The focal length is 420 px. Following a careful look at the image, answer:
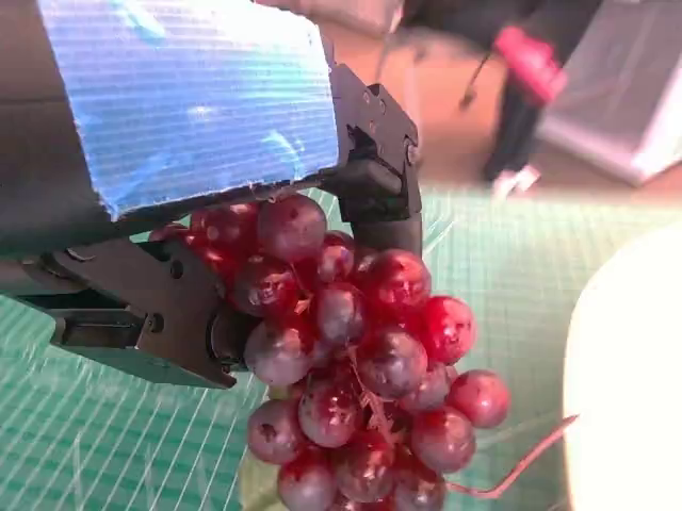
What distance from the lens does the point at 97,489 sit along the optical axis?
16.6cm

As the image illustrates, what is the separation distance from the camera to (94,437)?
0.180 metres

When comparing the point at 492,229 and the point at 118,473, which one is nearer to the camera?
the point at 118,473

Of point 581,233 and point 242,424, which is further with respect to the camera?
point 581,233

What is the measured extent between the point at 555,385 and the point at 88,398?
0.703 feet

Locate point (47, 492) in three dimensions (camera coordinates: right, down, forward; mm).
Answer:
(-118, 94, 167)

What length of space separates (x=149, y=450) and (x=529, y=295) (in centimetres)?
19.9

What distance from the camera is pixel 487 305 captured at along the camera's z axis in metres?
0.224

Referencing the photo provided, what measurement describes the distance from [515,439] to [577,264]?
119 mm

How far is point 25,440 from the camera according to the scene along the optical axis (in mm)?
183

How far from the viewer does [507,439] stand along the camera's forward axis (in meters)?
0.171

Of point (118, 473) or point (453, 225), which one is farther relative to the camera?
point (453, 225)

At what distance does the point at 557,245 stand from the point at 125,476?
0.255m

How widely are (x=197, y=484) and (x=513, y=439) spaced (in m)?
0.128

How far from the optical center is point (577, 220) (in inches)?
10.57

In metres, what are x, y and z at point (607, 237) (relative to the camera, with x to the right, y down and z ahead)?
(0.165, -0.013, 0.255)

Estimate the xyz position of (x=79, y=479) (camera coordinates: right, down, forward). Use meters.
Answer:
(-0.106, 0.091, 0.169)

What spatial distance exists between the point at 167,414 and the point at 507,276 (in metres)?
0.190

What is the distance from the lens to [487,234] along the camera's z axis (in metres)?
0.265

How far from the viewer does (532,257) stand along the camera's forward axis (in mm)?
247

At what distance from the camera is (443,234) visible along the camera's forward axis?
0.269 meters
